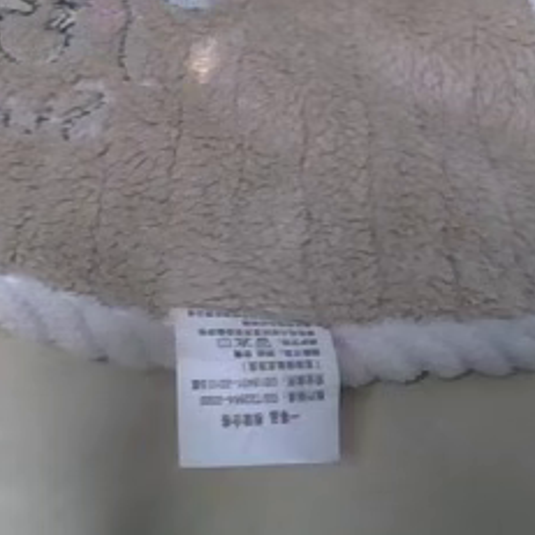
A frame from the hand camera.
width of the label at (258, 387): 1.0 in.
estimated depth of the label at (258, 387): 5.6 in.
